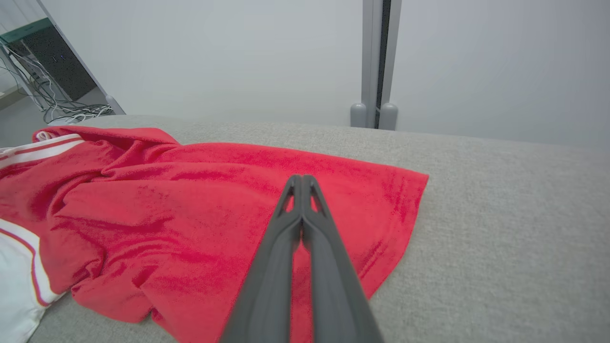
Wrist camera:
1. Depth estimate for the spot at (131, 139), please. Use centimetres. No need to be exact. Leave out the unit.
24
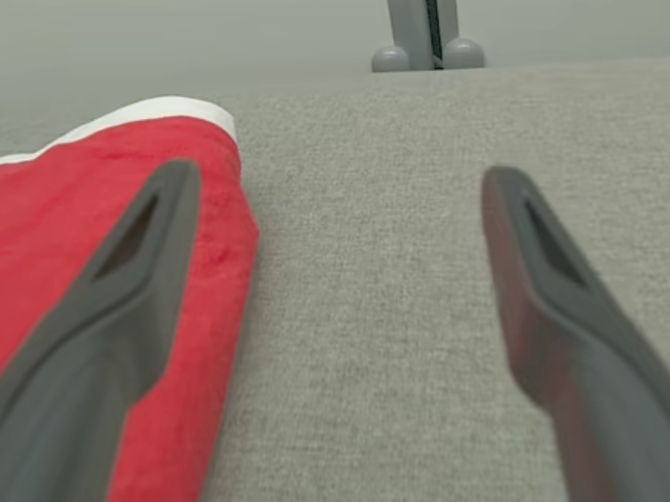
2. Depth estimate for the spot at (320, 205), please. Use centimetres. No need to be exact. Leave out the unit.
30
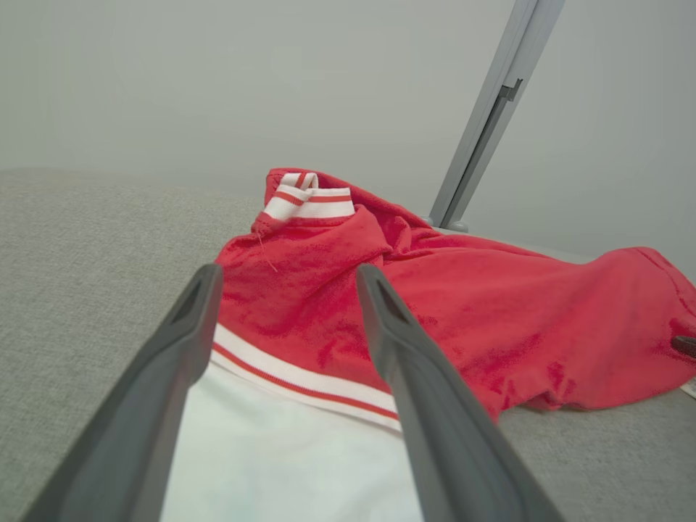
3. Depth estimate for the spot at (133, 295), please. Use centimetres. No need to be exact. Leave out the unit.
21
